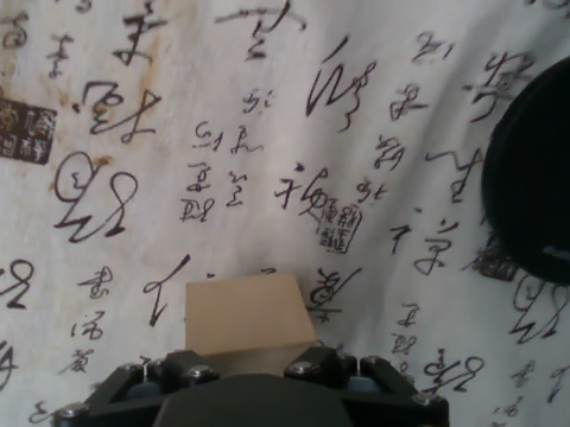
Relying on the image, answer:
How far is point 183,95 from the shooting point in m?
0.275

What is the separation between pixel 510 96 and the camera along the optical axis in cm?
30.8

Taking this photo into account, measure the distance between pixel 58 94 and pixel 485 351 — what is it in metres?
0.310

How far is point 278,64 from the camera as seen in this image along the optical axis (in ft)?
0.911

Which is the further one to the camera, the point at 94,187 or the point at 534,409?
the point at 534,409

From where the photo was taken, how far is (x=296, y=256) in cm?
31.4

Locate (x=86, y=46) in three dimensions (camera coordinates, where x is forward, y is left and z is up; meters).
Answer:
(0.259, 0.098, 0.082)

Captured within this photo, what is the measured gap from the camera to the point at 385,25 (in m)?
0.282

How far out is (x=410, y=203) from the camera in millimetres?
322

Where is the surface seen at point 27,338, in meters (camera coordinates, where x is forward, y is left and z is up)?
(0.305, 0.148, -0.072)

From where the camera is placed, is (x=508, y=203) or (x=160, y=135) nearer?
(x=160, y=135)

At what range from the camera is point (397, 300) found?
1.133 ft

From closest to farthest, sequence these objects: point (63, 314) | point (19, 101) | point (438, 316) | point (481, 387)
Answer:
point (19, 101), point (63, 314), point (438, 316), point (481, 387)

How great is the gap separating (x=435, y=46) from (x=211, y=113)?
0.123 metres

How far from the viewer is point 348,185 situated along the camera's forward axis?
0.306m

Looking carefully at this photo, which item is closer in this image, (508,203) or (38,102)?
(38,102)

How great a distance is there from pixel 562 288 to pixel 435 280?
9.4cm

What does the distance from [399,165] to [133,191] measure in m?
0.150

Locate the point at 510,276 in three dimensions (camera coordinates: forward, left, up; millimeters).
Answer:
(357, -146, -41)

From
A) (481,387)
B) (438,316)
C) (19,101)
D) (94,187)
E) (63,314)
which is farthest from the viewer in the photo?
(481,387)

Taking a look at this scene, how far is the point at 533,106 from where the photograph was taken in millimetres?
295

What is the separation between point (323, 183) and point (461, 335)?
149 millimetres

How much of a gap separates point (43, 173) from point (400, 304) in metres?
0.226
